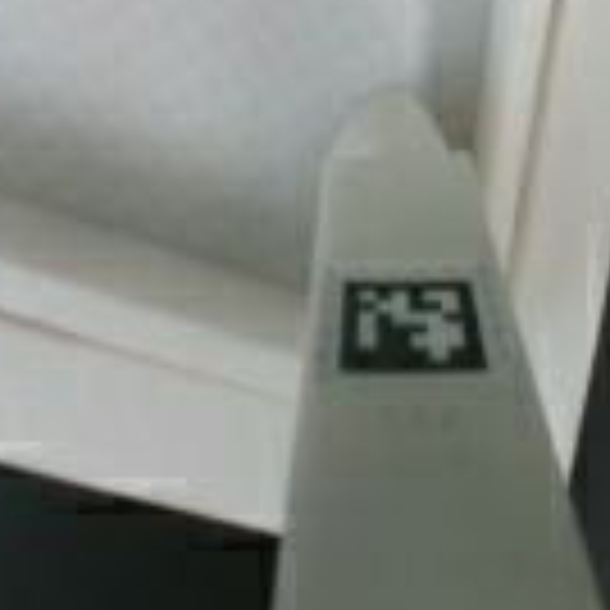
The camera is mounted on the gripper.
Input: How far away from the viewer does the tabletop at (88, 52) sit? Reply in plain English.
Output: 18.7 centimetres from the camera.
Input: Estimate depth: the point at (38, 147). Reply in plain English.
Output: Somewhere near 19.3 centimetres.
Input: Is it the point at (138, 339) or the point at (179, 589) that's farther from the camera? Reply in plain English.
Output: The point at (179, 589) is the farther one.
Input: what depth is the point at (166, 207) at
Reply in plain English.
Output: Approximately 19.4 centimetres.
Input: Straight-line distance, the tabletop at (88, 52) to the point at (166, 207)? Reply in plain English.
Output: Roughly 2.8 centimetres in a straight line.
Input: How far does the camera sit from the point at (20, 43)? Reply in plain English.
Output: Its depth is about 18.8 centimetres.
